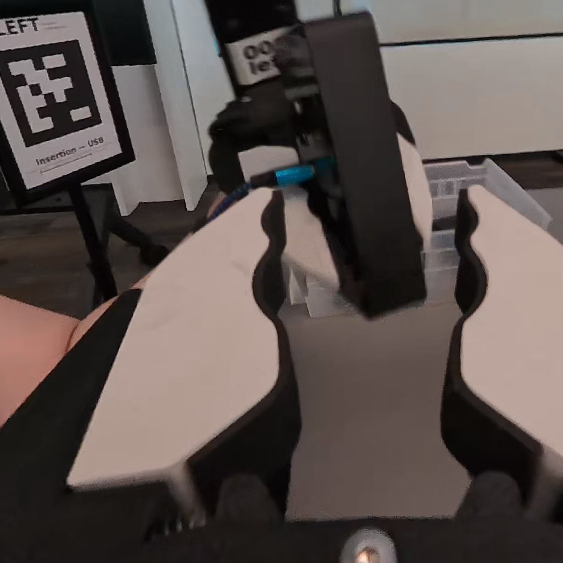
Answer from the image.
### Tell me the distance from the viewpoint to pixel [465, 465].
Around 0.08 m

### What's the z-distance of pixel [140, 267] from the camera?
Around 2.30 m

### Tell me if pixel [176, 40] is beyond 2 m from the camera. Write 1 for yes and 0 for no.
1

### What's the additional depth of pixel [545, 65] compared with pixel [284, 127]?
Around 2.33 m

